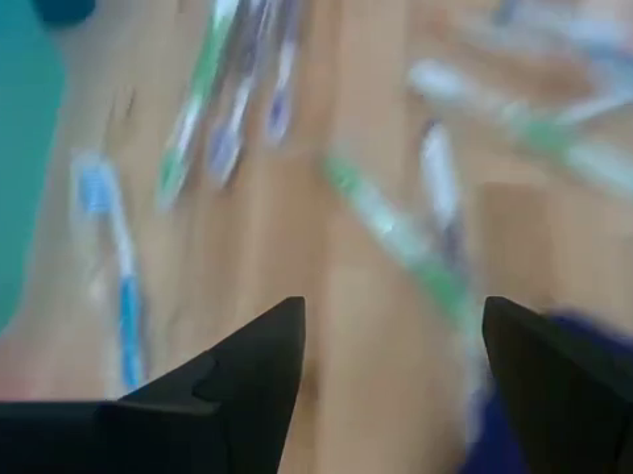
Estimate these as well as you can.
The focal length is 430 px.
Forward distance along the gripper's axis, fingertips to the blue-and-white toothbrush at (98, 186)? 133 mm.
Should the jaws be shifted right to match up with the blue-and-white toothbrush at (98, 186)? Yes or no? No.
